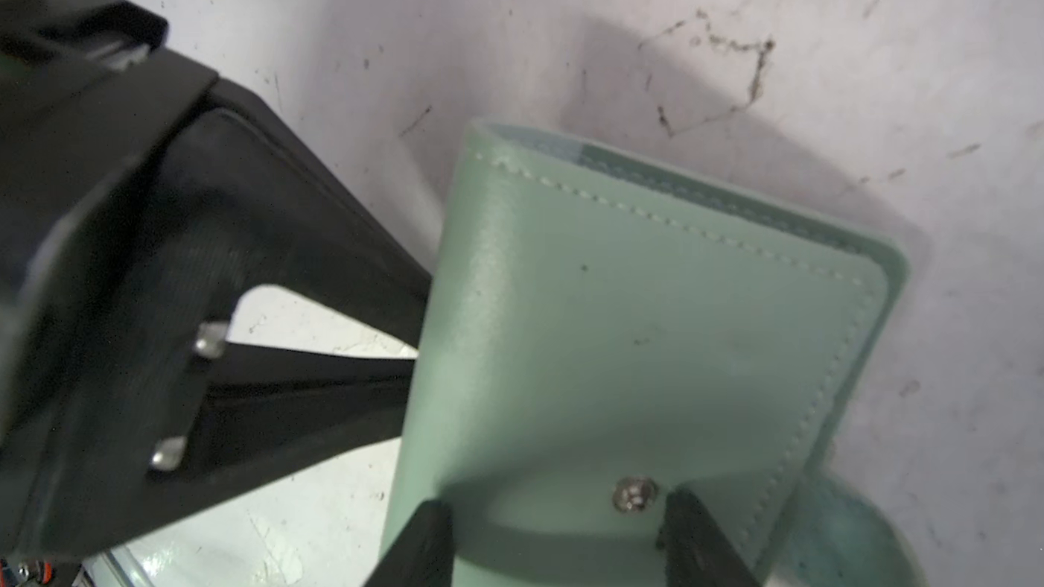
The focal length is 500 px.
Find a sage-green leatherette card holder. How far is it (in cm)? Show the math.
Position in the image: (657, 316)
Opposite edges: (416, 366), (795, 489)
Apparent span = √((795 - 416)² + (489 - 366)²) = 398 px
True span ≈ 7.2 cm
Depth = focal length · true span / apparent span = 500 · 7.2 / 398 = 9.0 cm
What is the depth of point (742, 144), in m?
0.10
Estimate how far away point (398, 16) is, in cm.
12.9
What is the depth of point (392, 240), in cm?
9.2
